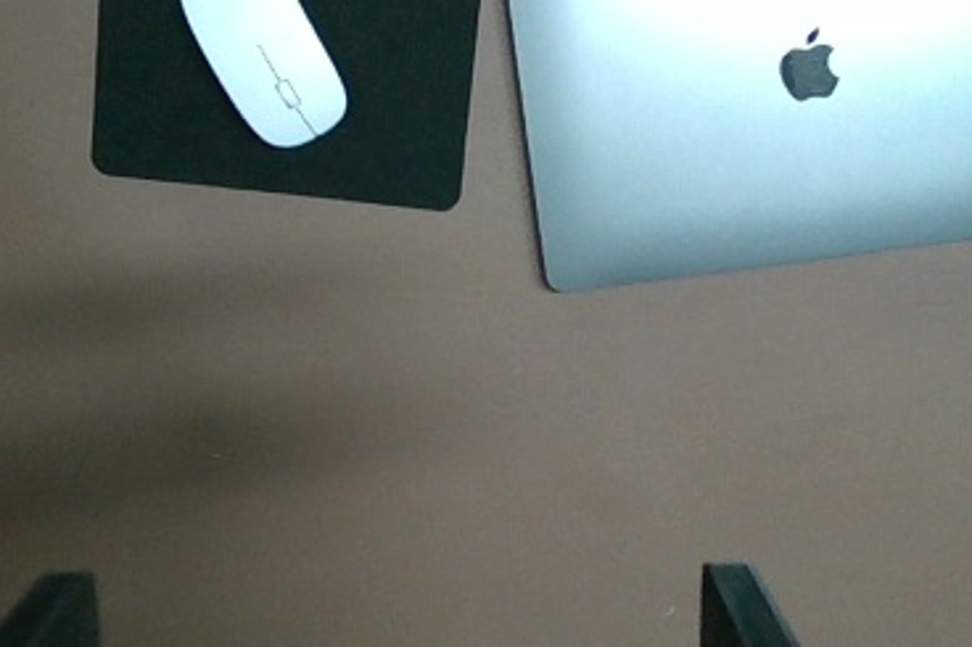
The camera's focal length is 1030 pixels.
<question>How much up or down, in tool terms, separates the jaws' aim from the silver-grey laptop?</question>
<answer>I'd say 0.105 m up.</answer>
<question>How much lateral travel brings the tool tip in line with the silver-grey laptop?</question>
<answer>0.193 m right, approximately.</answer>
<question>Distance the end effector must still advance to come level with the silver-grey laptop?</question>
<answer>Approximately 0.388 m.</answer>
